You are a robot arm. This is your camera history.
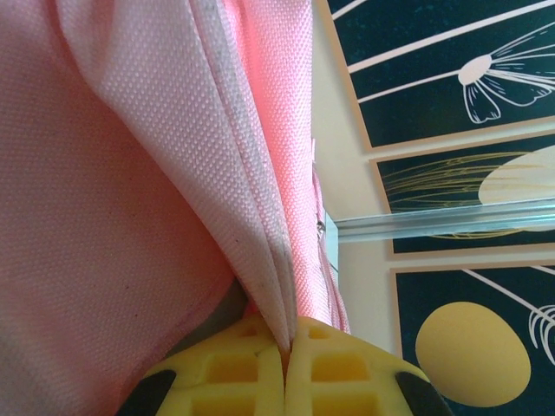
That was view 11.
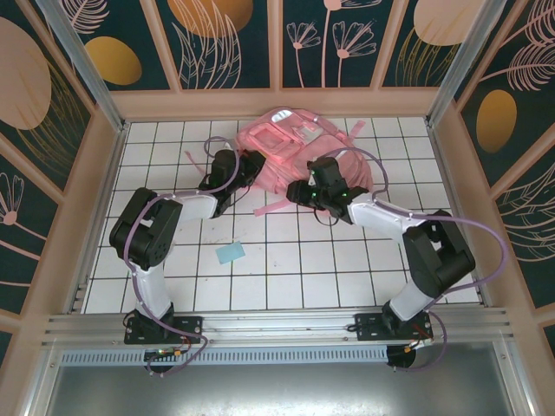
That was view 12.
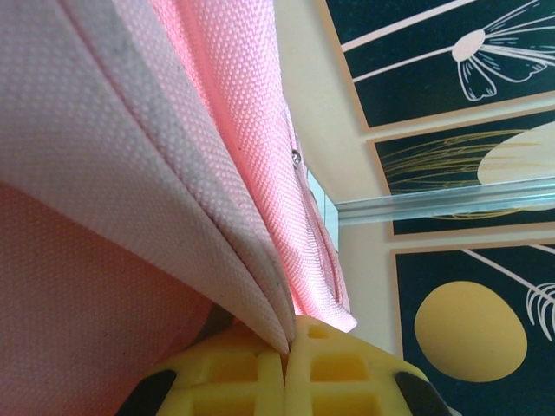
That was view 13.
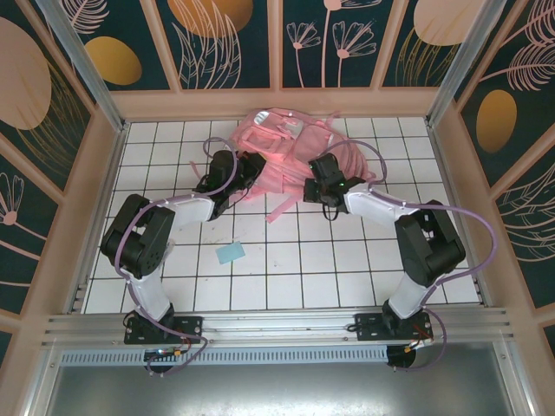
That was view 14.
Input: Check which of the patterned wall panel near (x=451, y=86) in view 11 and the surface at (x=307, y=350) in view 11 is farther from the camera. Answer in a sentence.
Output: It would be the patterned wall panel near (x=451, y=86) in view 11.
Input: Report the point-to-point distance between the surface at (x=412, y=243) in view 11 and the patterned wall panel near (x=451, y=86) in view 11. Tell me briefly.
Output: Around 39.9 cm.
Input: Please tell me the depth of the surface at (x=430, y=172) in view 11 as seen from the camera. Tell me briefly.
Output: 58.6 cm, roughly.
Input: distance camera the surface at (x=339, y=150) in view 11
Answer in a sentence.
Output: The surface at (x=339, y=150) in view 11 sits about 54.5 cm away.
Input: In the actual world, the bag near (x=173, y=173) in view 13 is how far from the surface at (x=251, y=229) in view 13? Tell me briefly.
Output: Just about 1.9 cm.
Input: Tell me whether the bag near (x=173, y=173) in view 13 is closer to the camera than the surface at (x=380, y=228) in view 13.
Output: Yes
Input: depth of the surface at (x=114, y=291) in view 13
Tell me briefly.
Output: Roughly 8.0 cm.
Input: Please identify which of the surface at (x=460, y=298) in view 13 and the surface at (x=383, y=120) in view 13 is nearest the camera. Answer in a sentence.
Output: It's the surface at (x=383, y=120) in view 13.
